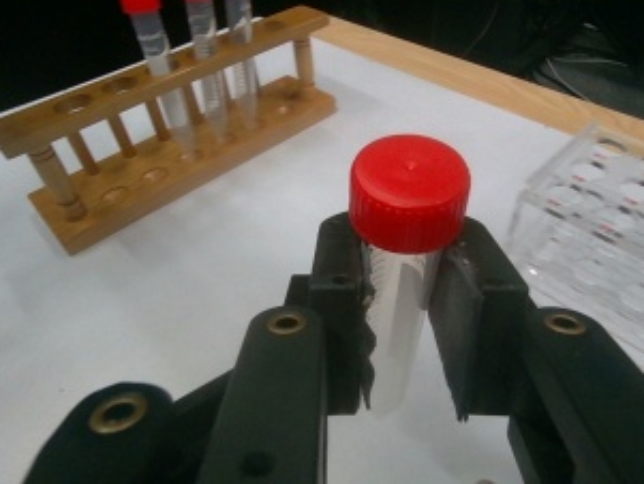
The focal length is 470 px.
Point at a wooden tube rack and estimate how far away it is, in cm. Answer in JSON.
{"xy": [90, 200], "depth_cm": 31.9}
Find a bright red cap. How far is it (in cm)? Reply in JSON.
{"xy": [140, 1], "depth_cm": 27.2}
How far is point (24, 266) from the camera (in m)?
0.30
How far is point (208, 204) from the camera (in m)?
0.34
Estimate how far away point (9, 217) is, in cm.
33.4
